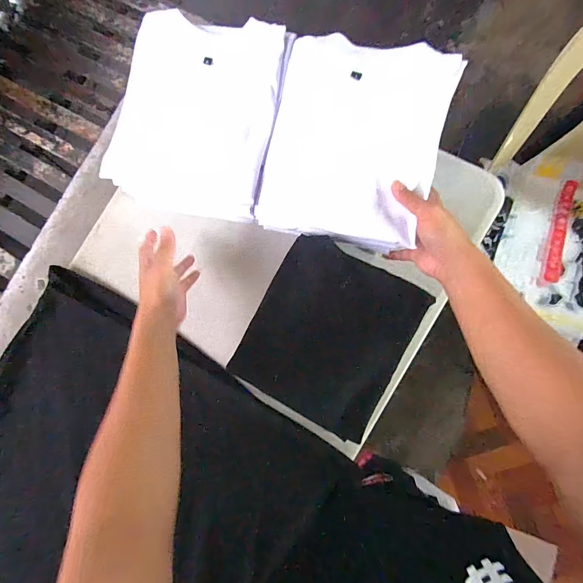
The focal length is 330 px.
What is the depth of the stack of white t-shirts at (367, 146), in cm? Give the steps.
Edge pixels: (418, 43), (370, 249)
True span ≈ 29.3 cm
Span in pixels = √((418 − 370)² + (249 − 43)²) = 212 px
Depth = focal length × true span / span in pixels = 330 × 29.3 / 212 = 45.6 cm
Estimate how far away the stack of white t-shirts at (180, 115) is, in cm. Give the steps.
Edge pixels: (252, 18), (209, 217)
True span ≈ 32.3 cm
Span in pixels = √((252 − 209)² + (217 − 18)²) = 204 px
Depth = focal length × true span / span in pixels = 330 × 32.3 / 204 = 52.2 cm
